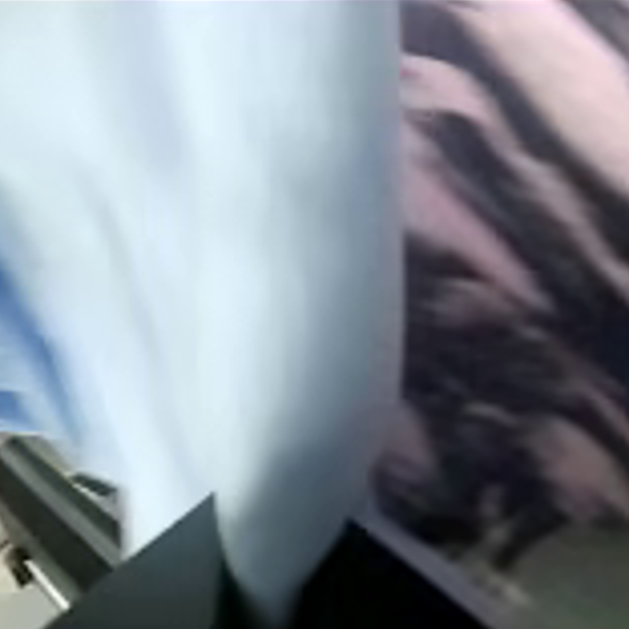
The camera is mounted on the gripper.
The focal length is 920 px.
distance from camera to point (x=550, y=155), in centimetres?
17.0 centimetres
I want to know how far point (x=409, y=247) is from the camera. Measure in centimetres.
22.0 centimetres
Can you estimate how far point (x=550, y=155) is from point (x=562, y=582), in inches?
4.9 inches
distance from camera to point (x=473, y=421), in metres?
0.239 metres
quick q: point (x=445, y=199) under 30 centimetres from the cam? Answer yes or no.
yes
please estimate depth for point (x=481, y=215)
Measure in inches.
7.6 inches
